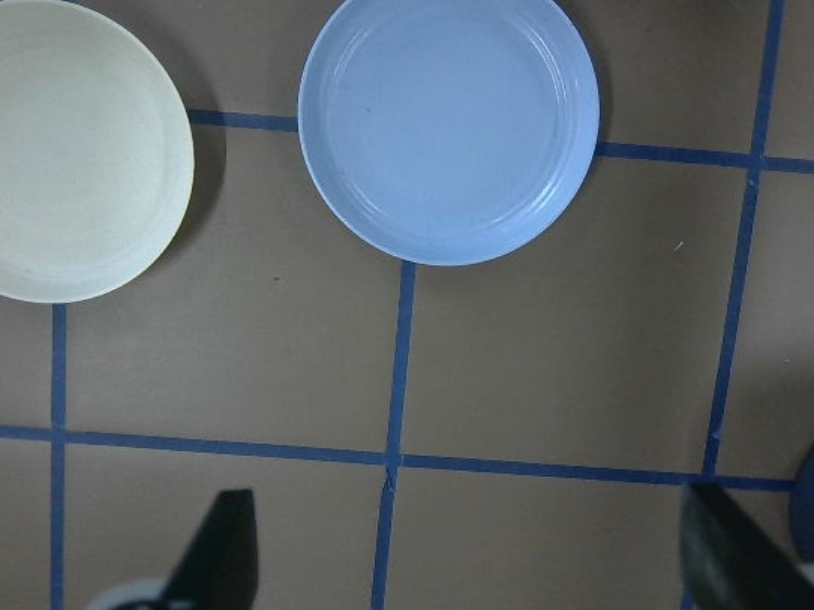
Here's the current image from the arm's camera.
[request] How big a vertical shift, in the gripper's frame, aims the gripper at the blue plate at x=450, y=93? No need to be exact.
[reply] Up by 13 cm
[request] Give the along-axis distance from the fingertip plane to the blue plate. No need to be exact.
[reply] Approximately 34 cm
